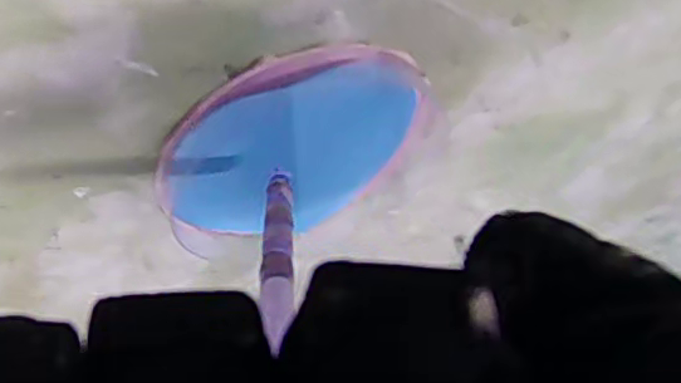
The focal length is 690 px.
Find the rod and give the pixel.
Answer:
(277, 240)

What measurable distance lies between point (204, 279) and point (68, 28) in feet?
0.46

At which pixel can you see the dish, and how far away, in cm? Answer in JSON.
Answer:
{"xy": [417, 134], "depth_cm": 24.1}

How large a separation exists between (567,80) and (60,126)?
16.5 centimetres

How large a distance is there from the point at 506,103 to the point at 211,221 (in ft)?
0.34

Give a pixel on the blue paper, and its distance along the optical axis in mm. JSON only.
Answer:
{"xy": [299, 134], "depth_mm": 208}

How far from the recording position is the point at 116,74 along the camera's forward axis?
16.1 cm

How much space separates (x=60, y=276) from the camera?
223 millimetres

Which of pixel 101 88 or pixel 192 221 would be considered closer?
pixel 101 88

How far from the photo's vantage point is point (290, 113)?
19.8 centimetres

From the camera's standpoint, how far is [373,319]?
6.6 centimetres

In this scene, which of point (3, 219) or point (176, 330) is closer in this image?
point (176, 330)

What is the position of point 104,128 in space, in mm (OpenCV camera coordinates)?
(-62, -17, 174)

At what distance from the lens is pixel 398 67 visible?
0.667ft

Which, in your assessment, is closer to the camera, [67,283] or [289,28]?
[289,28]

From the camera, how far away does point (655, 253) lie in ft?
1.48

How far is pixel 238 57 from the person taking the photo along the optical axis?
0.573ft

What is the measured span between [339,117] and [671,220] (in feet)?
0.87

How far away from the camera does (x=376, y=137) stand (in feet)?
0.74

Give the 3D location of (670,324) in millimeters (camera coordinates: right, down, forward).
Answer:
(30, 13, 73)
